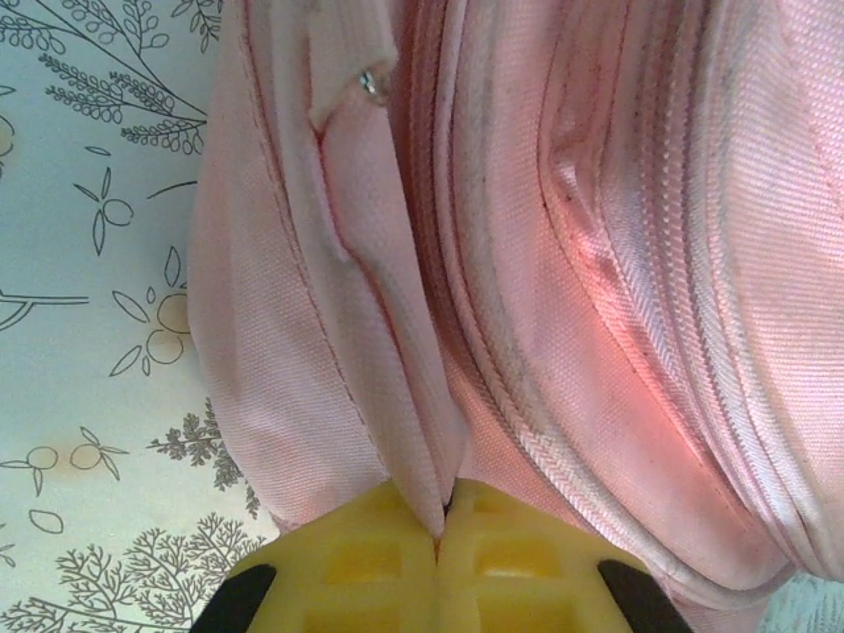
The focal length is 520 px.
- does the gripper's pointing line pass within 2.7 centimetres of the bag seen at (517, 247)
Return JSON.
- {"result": false}
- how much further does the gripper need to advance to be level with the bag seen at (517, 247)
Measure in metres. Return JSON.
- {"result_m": 0.016}
